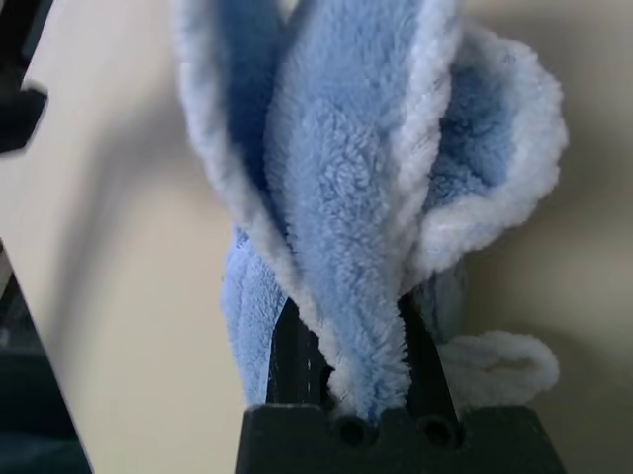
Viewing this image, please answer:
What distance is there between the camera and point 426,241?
7.9cm

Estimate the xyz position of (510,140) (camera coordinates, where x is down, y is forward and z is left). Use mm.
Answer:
(-20, 79, -41)

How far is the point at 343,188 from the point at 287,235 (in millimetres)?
14

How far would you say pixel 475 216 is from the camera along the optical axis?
0.08 m

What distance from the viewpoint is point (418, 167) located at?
0.241ft

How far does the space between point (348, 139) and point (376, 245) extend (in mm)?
20

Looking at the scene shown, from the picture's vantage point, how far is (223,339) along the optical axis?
16.9 cm

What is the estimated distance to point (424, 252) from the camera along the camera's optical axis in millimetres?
79

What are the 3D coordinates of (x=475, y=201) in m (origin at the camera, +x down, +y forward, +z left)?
(-0.007, 0.079, -0.033)

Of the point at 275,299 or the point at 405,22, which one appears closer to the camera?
the point at 405,22

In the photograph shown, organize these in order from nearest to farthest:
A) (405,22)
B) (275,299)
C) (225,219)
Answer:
1. (405,22)
2. (275,299)
3. (225,219)

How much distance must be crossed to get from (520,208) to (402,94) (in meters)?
0.03

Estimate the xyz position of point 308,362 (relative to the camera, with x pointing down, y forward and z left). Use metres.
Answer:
(0.025, 0.078, 0.001)

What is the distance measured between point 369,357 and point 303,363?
15 mm

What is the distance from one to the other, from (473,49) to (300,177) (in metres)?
0.04

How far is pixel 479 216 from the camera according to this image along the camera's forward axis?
78mm

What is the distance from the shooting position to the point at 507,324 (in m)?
0.10

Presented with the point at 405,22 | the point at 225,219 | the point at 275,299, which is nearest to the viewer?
the point at 405,22

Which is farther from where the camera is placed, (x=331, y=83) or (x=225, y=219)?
(x=225, y=219)

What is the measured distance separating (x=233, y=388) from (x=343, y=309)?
10.7 centimetres

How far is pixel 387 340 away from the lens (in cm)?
7.2

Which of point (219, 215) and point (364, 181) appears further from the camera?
point (219, 215)

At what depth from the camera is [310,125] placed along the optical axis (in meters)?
0.07
